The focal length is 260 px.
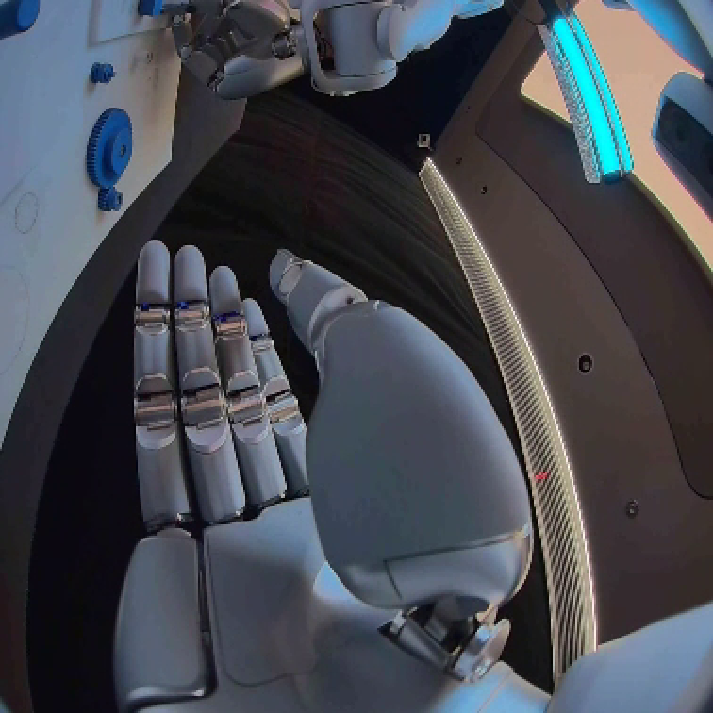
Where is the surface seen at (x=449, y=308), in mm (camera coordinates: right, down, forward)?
(609, -245, 1578)

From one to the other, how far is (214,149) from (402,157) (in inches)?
112.63

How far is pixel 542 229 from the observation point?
4.575 feet

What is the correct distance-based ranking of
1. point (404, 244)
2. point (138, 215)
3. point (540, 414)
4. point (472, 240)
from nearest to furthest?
point (138, 215)
point (540, 414)
point (404, 244)
point (472, 240)

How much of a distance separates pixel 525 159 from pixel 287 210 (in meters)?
1.87

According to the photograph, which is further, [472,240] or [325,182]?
[472,240]

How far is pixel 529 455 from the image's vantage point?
1.28 meters

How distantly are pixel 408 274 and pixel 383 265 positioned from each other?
8.08 inches

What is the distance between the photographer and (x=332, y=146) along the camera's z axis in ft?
5.62

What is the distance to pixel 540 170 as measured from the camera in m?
1.39

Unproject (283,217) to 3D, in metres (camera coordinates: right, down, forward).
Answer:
(-0.305, -0.475, 0.985)

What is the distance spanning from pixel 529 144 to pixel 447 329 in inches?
58.05

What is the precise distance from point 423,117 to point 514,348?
7.646 ft

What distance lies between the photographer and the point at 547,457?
1175 millimetres

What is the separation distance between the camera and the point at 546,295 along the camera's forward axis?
135.4 cm

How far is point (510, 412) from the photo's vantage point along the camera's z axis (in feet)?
4.85

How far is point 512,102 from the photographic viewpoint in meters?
1.61

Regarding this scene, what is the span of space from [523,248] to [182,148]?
1963mm

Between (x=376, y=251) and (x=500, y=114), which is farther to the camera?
(x=500, y=114)

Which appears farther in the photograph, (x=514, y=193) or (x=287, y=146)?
(x=514, y=193)

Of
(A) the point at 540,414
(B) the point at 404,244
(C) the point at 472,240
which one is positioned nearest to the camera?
(A) the point at 540,414

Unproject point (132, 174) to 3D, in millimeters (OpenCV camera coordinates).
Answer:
(-253, -168, 187)

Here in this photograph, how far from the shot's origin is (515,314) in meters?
1.56
